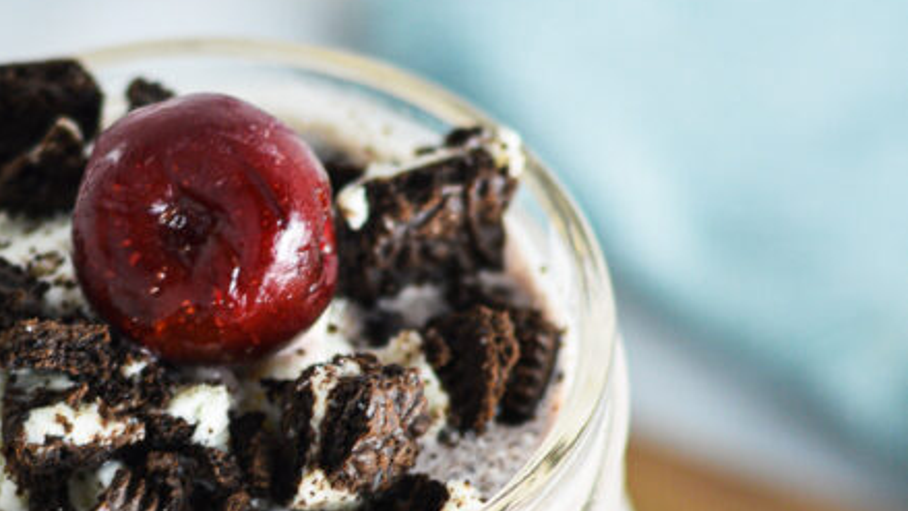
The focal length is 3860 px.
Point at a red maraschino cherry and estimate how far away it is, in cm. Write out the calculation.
Position in the image: (205, 230)
Endpoints: (112, 127), (296, 332)
Apparent size = sqrt((296 - 112)**2 + (332 - 127)**2) = 275 px
Real size ~ 2.3 cm
Depth = focal length * real size / apparent size = 3860 * 2.3 / 275 = 32.3 cm
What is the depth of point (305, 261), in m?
0.319
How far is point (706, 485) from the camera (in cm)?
47.2
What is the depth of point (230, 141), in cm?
31.7
